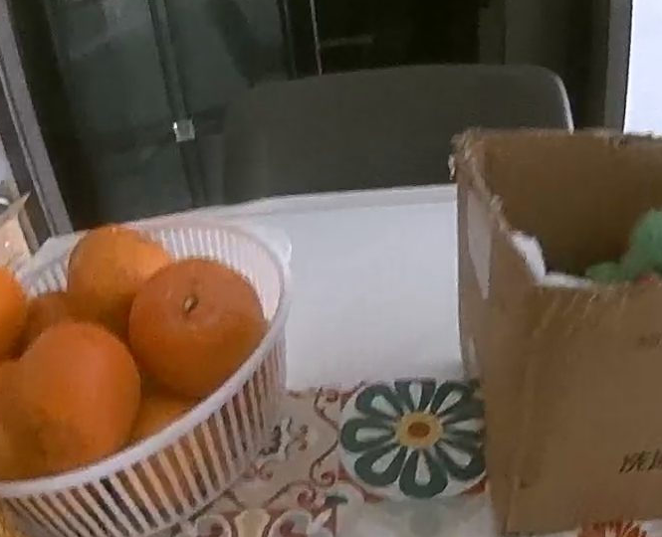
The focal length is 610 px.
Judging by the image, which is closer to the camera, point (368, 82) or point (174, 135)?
point (368, 82)

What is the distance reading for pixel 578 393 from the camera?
208mm

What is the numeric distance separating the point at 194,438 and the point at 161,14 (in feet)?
4.51

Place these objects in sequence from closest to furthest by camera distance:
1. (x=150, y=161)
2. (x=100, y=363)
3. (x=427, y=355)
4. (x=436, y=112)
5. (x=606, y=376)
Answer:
(x=606, y=376) → (x=100, y=363) → (x=427, y=355) → (x=436, y=112) → (x=150, y=161)

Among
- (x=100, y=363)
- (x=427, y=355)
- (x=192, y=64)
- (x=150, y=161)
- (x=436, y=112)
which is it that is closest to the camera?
(x=100, y=363)

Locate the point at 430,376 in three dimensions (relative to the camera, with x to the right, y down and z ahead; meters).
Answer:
(0.062, 0.068, 0.377)

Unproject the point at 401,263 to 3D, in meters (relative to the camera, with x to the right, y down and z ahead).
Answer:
(0.057, -0.005, 0.498)

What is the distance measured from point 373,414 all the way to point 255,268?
125 millimetres

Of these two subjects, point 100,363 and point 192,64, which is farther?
point 192,64

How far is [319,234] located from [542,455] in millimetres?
364

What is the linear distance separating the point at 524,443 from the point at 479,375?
2.60 inches

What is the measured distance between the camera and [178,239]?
0.45 meters

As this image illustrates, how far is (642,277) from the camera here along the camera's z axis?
0.29m

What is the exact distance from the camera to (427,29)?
9.761ft

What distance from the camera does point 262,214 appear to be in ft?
2.02

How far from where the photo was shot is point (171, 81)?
1.49 meters

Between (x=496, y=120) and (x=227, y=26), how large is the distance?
1.01 metres

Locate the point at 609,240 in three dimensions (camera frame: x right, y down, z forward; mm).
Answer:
(159, -22, 330)

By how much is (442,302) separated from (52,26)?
142.9cm

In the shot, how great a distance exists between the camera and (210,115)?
1.54 metres

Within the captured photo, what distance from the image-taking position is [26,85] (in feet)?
4.77

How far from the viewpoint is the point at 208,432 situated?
0.941 ft
